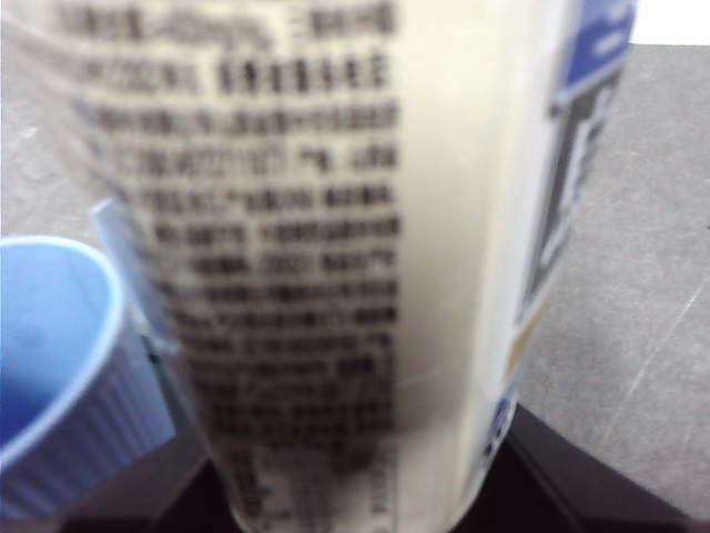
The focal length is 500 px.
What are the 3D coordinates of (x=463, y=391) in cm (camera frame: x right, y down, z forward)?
(1.2, 1.5, 6.1)

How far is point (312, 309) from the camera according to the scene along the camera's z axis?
0.159ft

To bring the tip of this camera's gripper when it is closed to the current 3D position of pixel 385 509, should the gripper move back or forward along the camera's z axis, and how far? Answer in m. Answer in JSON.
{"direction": "back", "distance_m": 0.055}

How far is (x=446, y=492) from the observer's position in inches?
2.84

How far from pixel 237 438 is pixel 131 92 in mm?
40

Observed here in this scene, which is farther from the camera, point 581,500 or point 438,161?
point 581,500

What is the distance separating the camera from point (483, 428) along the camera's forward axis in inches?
2.77

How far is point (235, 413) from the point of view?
0.189 ft

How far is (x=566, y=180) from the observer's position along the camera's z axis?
0.054 metres

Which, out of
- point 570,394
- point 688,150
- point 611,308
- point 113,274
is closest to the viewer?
point 113,274

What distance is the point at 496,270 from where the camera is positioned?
5.4 centimetres

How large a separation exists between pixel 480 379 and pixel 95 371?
0.083 meters

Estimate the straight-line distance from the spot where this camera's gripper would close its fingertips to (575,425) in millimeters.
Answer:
131

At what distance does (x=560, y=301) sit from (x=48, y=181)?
373 mm

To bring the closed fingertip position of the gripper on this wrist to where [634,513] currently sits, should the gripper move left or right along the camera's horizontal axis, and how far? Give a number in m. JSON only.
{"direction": "right", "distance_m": 0.035}

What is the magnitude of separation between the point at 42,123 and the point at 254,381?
511 mm

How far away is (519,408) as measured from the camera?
0.097 meters

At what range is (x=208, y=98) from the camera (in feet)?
0.130

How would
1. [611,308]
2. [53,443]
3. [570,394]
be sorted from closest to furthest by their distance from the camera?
[53,443] < [570,394] < [611,308]

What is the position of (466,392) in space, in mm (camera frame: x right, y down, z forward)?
(13, 16, 62)

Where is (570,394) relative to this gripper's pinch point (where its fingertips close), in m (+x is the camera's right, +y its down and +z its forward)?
(0.091, 0.028, 0.101)

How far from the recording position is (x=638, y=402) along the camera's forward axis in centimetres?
21.9

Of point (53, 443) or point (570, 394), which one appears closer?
point (53, 443)

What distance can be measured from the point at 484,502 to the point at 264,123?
0.071m

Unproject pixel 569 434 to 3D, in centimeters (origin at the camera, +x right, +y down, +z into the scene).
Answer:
(8.6, 7.1, 21.0)

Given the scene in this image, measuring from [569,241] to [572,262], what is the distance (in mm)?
19
